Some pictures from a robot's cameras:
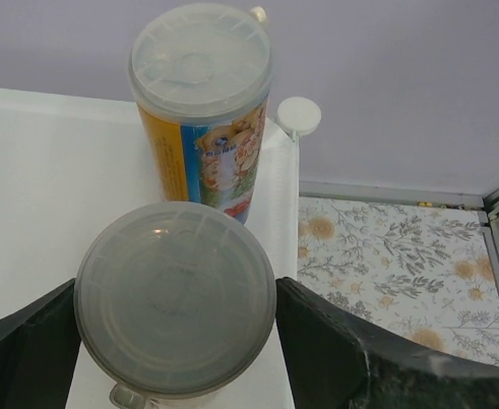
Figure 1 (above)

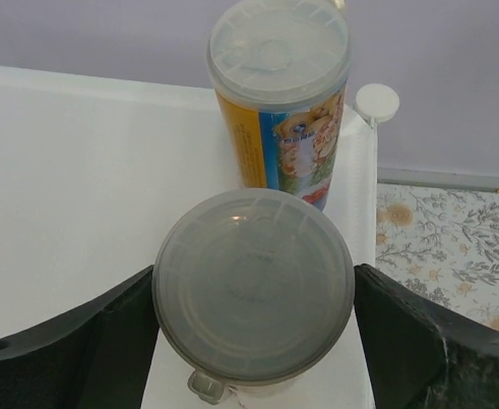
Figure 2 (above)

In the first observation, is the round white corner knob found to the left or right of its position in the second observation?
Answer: left
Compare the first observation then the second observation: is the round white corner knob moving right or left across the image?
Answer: right
